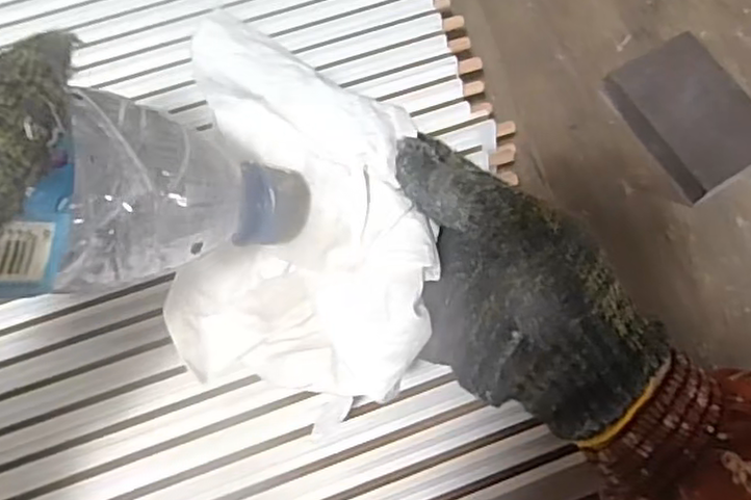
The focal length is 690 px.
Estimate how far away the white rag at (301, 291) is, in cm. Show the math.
Edges: (219, 11), (329, 427)
Physical size ≈ 18.1 cm
Size in pixels = √((329 - 219)² + (427 - 11)²) = 430 px
Depth = focal length × physical size / size in pixels = 690 × 18.1 / 430 = 29.0 cm
